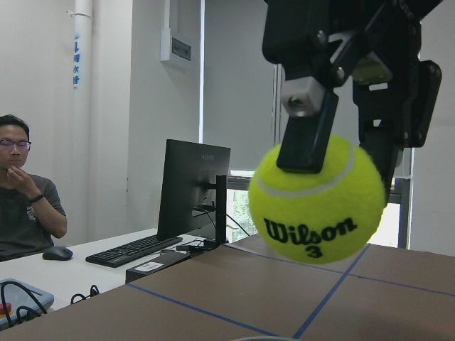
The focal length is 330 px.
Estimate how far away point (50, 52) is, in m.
2.449
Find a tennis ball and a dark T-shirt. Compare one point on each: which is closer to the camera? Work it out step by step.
Tennis ball: pixel (318, 218), depth ≈ 15.1 cm
Dark T-shirt: pixel (23, 234), depth ≈ 155.0 cm
Comparison: 15.1 < 155.0
Closer: tennis ball
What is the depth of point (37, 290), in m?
0.861
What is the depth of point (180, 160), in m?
1.073
